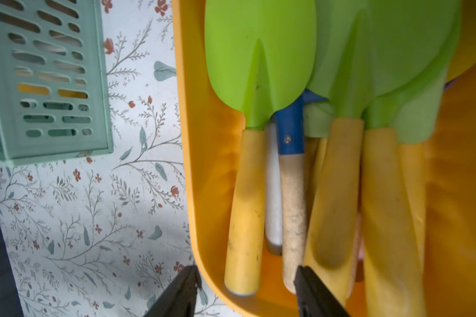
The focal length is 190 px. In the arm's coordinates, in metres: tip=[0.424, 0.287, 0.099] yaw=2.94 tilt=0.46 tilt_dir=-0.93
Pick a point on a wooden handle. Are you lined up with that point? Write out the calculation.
Wooden handle: at (292, 206)
Going straight down, the gripper lands at: (273, 230)
Offset right in the picture ≈ 0.015 m
Offset up in the picture ≈ 0.022 m
Picture right, in the arm's axes = (cos(yaw), sin(yaw)) = (cos(2.94), sin(2.94)) = (-0.980, 0.200)
Picture up, in the arm's axes = (-sin(yaw), cos(yaw)) = (-0.200, -0.980)
Move = offset right × picture right + offset up × picture up = 0.015 × (-0.980, 0.200) + 0.022 × (-0.200, -0.980) = (-0.019, -0.019) m
Goal = tip + move = (0.424, 0.287) + (-0.019, -0.019) = (0.405, 0.268) m
Distance to move = √((-0.019)² + (-0.019)²) = 0.027 m
Lined up (within 0.02 m)? 0.027 ≥ 0.02, so no
